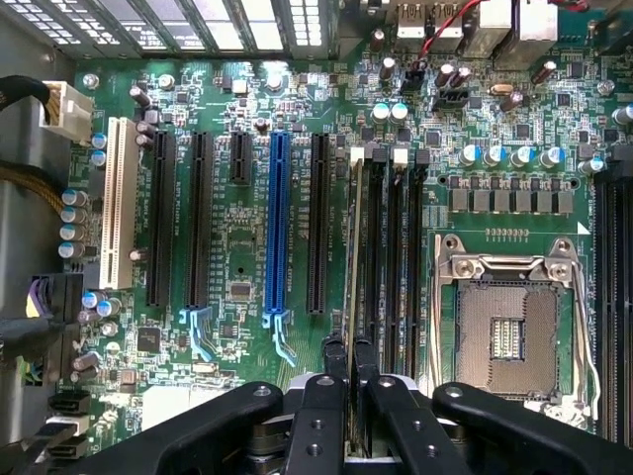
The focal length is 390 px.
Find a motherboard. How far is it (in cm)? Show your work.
Location: (275, 205)
Edge pixels: (60, 248), (593, 226)
Size in the image = √((593 − 60)² + (248 − 226)²) = 533 px
Real size ≈ 27.0 cm
Distance from the camera = focal length × real size ÷ size in the image = 390 × 27.0 ÷ 533 = 19.8 cm
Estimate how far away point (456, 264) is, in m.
0.193
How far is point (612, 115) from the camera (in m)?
0.196
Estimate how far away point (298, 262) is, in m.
0.201
